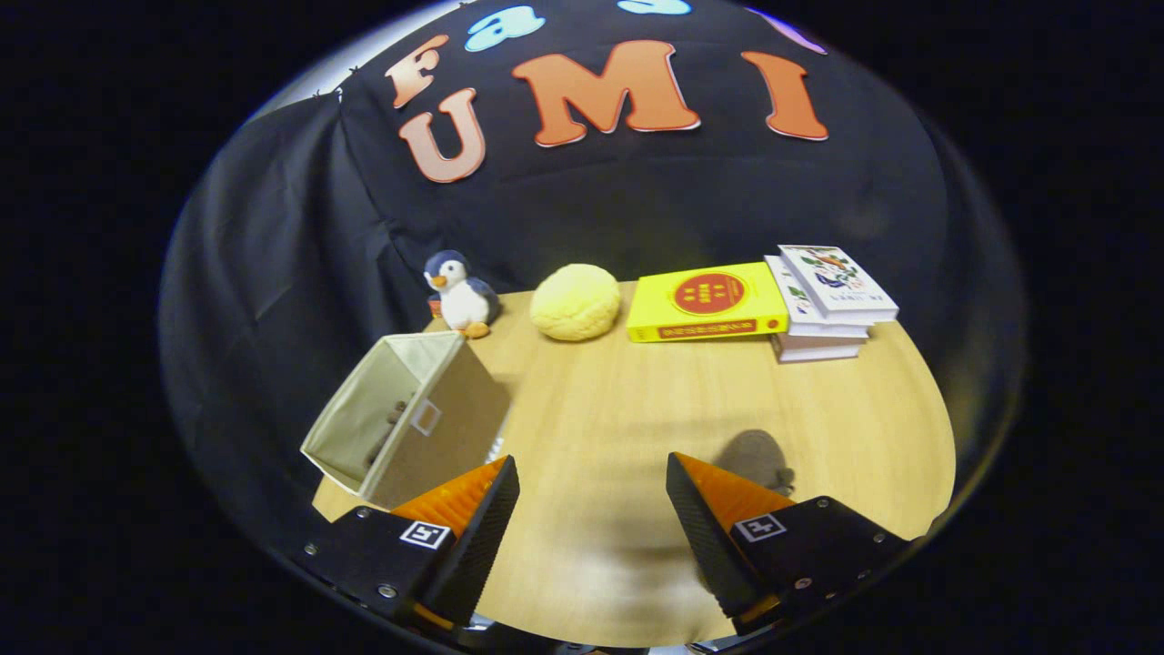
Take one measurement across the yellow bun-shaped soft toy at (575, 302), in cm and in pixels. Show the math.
True span ≈ 16.1 cm
Endpoints: (531, 302), (619, 302)
Span in pixels = 619 − 531 = 88 px
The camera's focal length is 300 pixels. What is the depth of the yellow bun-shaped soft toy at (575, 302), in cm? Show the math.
Depth = focal length × true span ÷ span in pixels = 300 × 16.1 ÷ 88 = 54.9 cm
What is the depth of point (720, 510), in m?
0.08
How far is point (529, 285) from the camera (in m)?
0.91
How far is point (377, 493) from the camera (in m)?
0.20
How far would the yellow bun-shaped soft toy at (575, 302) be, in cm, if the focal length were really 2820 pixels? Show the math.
Depth = focal length × true span ÷ span in pixels = 2820 × 16.1 ÷ 88 = 515.9 cm
